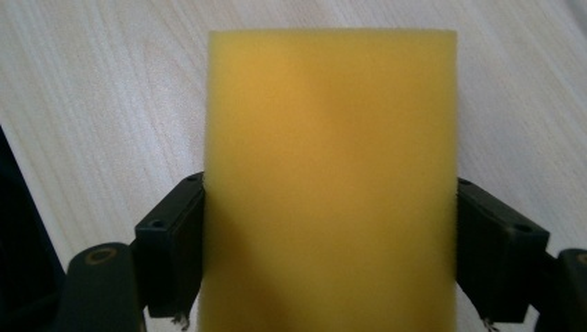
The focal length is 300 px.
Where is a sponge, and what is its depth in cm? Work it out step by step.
Position in the image: (332, 151)
Endpoints: (205, 180), (454, 180)
Span in the image = 454 - 205 = 249 px
Physical span ≈ 6.6 cm
Distance from the camera = focal length · physical span / span in the image = 300 · 6.6 / 249 = 8.0 cm
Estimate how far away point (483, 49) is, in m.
0.113
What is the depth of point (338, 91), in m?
0.075
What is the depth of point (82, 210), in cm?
11.9
